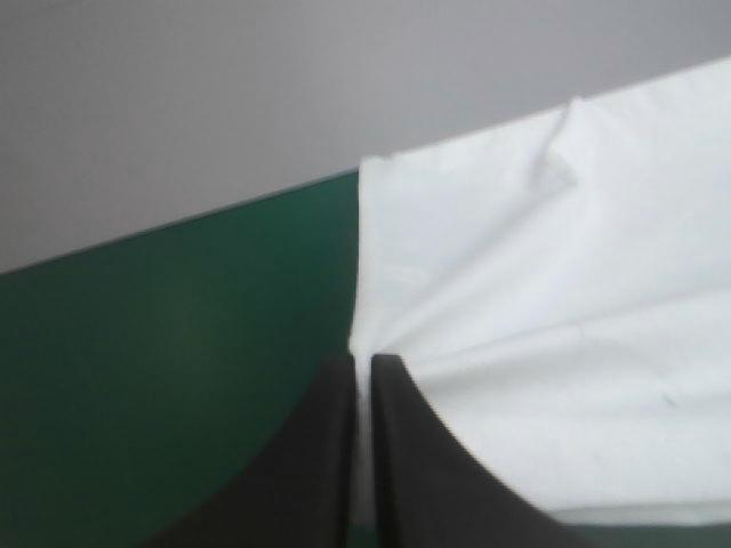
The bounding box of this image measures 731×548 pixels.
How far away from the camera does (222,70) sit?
0.560m

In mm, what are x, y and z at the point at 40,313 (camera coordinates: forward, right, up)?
(476, -267, -56)

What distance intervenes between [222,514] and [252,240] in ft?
1.362

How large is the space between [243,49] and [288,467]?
0.551 metres

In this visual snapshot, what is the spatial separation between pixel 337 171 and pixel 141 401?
9.33 inches

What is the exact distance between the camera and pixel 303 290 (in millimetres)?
440

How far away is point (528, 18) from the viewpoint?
20.44 inches

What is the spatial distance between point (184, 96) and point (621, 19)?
1.334ft

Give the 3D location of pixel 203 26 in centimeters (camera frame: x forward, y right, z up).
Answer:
(59.0, -16.3, 22.8)

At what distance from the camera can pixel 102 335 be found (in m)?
0.456

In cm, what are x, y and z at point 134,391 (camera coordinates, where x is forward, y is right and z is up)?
(42.9, -17.1, -11.0)

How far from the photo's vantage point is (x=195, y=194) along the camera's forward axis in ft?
1.620

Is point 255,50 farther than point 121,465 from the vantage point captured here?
Yes

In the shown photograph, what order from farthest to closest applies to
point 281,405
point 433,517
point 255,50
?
point 255,50 > point 281,405 > point 433,517

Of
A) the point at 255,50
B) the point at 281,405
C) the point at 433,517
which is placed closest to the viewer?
the point at 433,517

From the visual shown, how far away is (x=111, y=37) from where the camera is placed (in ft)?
1.998

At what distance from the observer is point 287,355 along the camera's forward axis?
0.418 meters

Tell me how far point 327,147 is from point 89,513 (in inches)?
12.91

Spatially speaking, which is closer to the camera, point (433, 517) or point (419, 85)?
point (433, 517)

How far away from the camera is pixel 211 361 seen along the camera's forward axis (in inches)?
16.83

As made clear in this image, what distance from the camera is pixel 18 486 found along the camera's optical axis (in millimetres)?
411

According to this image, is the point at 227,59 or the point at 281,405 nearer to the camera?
the point at 281,405

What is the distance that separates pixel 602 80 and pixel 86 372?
1.571 feet
